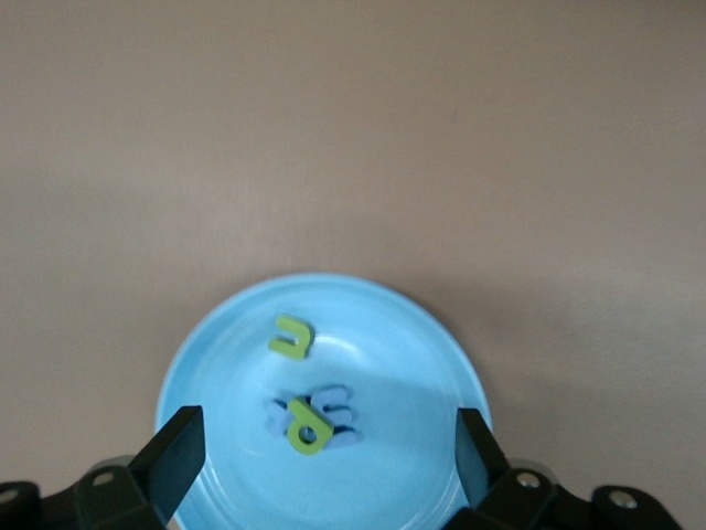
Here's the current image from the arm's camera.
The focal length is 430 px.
Prompt: Estimate the distance that separates the spot at (137, 139) and the blue plate at (403, 366). Report lengths in meters. A rough figure will do.
Response: ~0.23 meters

Prompt: Tell me the distance from the camera to the blue plate at (403, 366). Report lengths in meters. A rough figure will do.
Response: ~0.26 meters

Prompt: distance camera the spot at (152, 394)
Report lengths in meters. A rough figure will do.
Response: ~0.28 meters

Prompt: Estimate the distance between the camera and the spot at (49, 199). Report lengths in meters. A rough figure will do.
Response: ~0.29 meters

